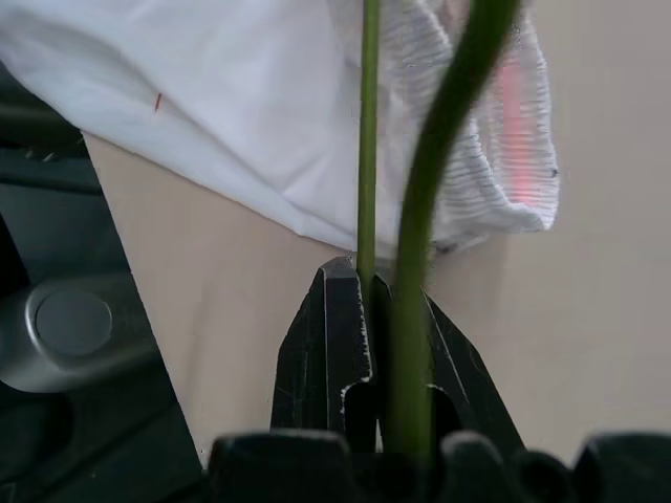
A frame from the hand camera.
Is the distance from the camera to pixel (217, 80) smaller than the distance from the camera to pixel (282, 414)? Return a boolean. False
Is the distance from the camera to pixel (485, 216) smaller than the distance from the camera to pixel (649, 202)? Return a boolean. True
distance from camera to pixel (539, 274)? Approximately 21.8 cm
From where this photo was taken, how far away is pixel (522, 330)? Approximately 21.9 cm
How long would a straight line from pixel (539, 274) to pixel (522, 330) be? Approximately 3.1 cm
